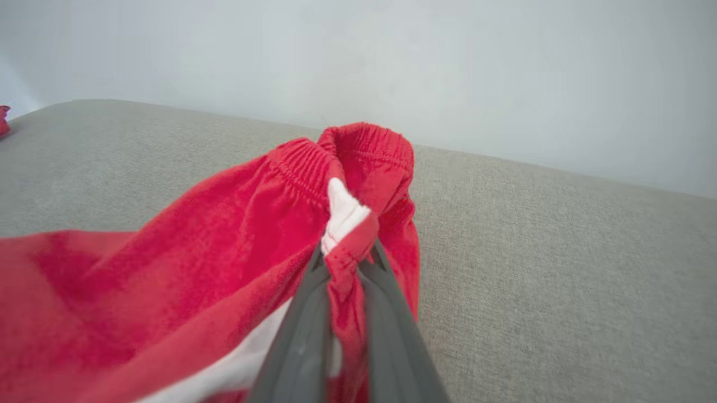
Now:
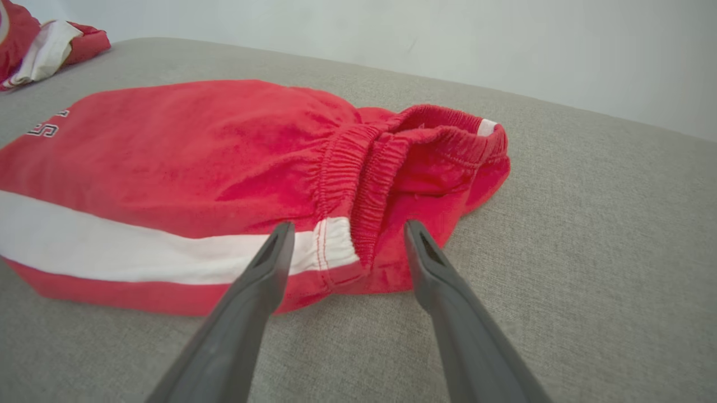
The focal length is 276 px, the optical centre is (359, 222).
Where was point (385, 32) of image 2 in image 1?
[360, 72]
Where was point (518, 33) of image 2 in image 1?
[530, 60]
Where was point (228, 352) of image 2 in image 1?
on the gripper
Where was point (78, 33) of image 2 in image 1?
out of view
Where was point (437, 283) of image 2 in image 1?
on the gripper
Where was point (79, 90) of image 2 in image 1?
out of view
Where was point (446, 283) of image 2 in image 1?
on the gripper
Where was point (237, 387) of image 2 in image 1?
on the gripper
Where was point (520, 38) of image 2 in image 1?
[532, 66]
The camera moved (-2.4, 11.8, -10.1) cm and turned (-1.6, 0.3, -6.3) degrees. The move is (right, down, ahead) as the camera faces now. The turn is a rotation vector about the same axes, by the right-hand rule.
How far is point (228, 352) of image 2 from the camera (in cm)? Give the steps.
Same point in image 1: it moves with the camera, so can't triangulate
Depth by eye ~ 6.2 cm
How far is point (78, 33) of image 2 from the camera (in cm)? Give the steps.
Same point in image 1: out of view, so can't triangulate
Depth by eye ~ 36.9 cm
